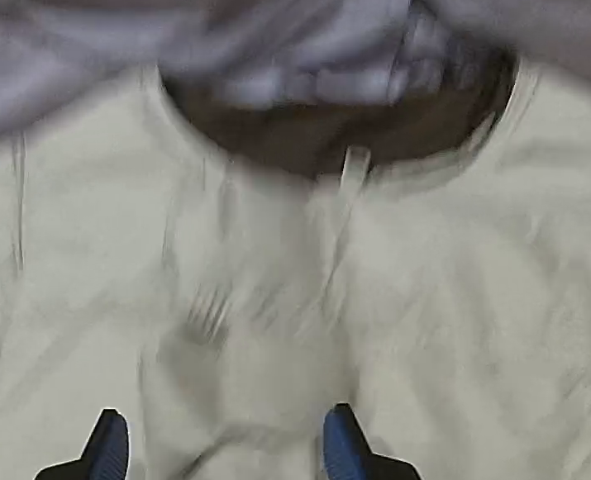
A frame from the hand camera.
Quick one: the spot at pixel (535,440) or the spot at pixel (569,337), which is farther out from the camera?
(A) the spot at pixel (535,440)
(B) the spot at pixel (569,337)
(B)

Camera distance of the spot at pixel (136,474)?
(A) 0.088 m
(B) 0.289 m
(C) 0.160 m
(C)

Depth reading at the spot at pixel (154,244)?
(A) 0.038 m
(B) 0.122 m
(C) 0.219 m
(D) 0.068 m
(C)

